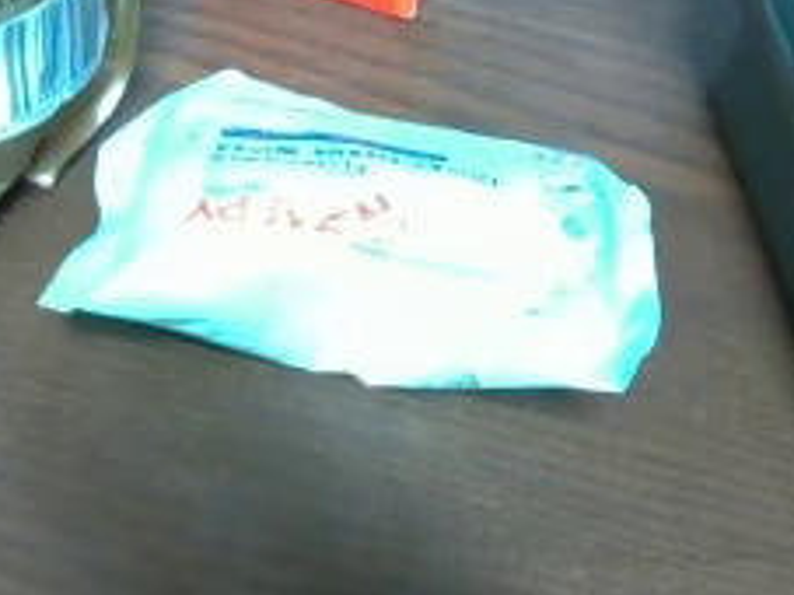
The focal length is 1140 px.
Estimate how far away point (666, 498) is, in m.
0.242
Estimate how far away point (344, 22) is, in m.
0.323
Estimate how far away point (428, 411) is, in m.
0.248
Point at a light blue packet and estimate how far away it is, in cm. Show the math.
Location: (403, 253)
Edge pixels: (101, 181), (659, 313)
Size in the image = √((659 - 101)² + (313 - 181)²) = 573 px
Physical size ≈ 12.6 cm
Depth = focal length · physical size / size in the image = 1140 · 12.6 / 573 = 25.1 cm
